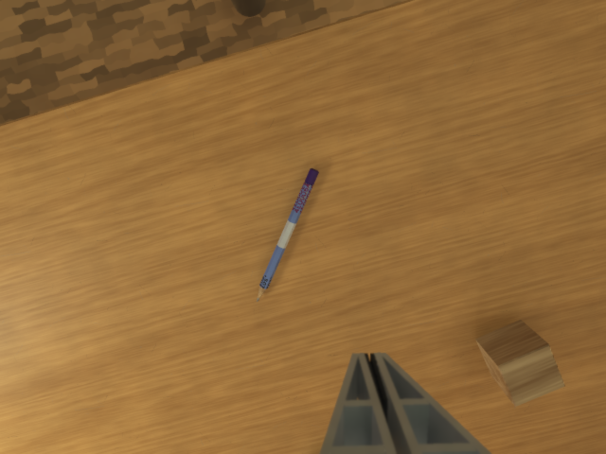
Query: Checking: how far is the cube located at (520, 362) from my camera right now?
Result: Looks like 0.360 metres.
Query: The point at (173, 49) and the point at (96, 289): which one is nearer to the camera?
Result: I'd say the point at (96, 289).
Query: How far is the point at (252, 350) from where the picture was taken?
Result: Looks like 0.410 metres.
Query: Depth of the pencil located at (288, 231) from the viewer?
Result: The pencil located at (288, 231) sits about 0.370 metres away.
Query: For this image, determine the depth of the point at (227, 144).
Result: I'd estimate 0.358 metres.
